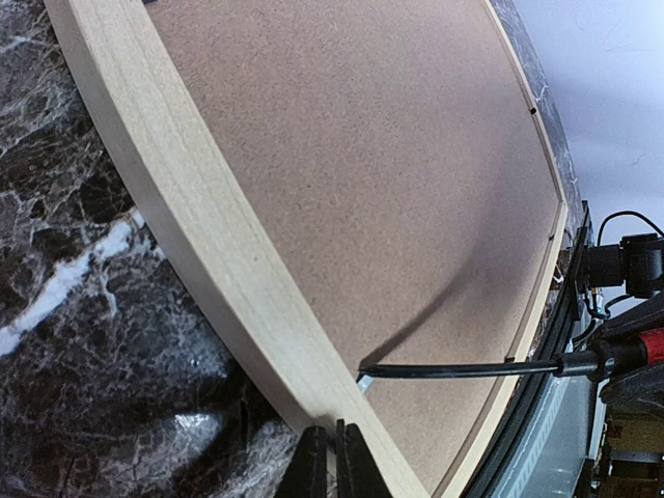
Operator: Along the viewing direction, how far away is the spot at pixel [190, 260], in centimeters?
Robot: 7.9 centimeters
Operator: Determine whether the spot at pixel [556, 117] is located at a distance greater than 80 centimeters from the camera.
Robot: no
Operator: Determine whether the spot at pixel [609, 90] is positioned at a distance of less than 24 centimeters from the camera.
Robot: no
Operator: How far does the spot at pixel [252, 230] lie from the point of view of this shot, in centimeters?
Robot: 8.3 centimeters
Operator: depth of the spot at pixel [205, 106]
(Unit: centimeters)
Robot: 8.7 centimeters
